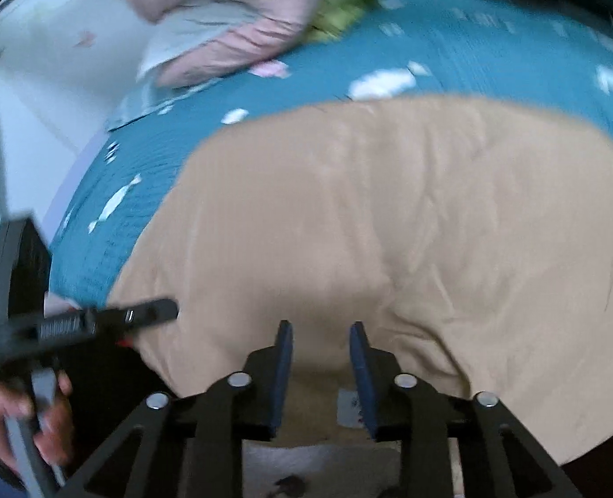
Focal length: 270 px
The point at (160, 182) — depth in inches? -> 17.1
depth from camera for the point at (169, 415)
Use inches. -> 2.4
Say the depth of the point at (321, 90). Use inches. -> 15.2
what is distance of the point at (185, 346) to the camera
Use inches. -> 6.6
